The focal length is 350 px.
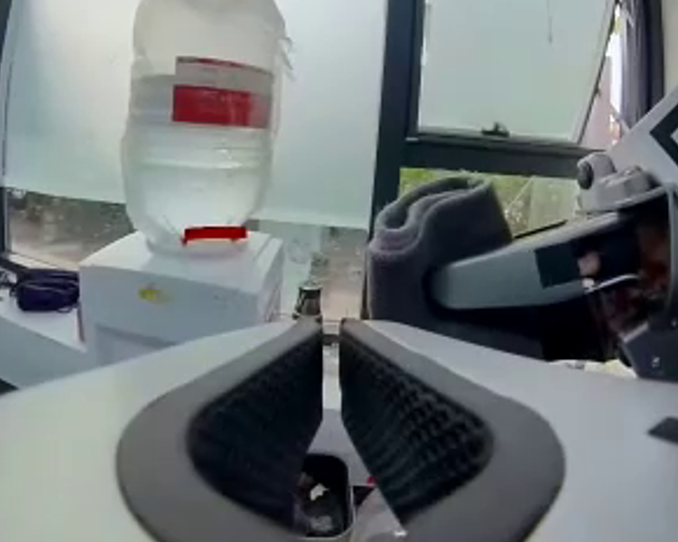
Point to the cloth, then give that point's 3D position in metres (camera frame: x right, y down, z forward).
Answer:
[433,232], at (0.049, -0.018, 0.181)

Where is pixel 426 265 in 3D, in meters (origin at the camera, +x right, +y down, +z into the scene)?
(0.045, -0.002, 0.184)

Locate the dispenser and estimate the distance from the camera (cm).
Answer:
[183,286], 51.2 cm

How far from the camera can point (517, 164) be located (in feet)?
3.31

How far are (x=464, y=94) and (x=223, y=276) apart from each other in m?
0.92

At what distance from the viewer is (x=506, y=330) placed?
0.641 feet

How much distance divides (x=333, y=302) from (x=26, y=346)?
3.501ft

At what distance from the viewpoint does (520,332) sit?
0.20m

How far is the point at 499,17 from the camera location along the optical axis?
88.2 cm

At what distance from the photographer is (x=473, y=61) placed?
3.099 feet

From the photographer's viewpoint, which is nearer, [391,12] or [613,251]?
[613,251]

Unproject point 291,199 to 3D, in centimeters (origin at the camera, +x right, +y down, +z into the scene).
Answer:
(-15.7, -22.7, 113.9)

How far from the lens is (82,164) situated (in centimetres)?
116.3

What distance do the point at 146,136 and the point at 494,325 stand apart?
514 millimetres

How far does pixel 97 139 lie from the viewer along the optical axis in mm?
1121

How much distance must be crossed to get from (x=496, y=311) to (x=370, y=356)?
112mm

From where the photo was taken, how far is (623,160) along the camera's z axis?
0.577ft

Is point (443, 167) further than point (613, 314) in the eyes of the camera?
Yes
